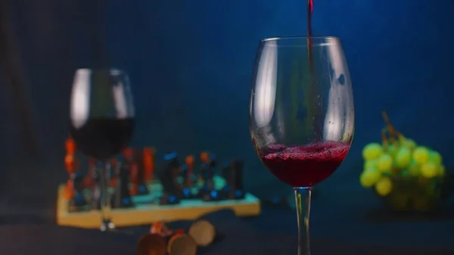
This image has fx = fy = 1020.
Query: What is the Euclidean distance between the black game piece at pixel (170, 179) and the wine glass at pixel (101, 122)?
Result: 0.8 ft
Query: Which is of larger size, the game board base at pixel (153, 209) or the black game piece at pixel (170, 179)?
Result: the game board base
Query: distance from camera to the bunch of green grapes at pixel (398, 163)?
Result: 4.6 ft
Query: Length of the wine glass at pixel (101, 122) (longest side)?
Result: 0.7 ft
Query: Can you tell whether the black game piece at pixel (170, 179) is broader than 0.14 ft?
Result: nope
